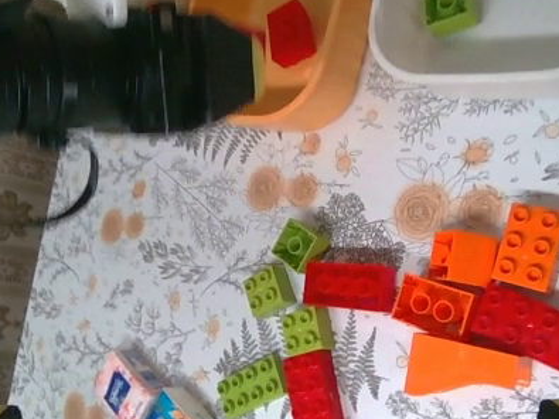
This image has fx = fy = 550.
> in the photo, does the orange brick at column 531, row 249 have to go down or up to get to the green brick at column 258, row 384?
down
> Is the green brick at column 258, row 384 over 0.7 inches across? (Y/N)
Y
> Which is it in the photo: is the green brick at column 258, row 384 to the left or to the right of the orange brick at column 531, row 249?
left
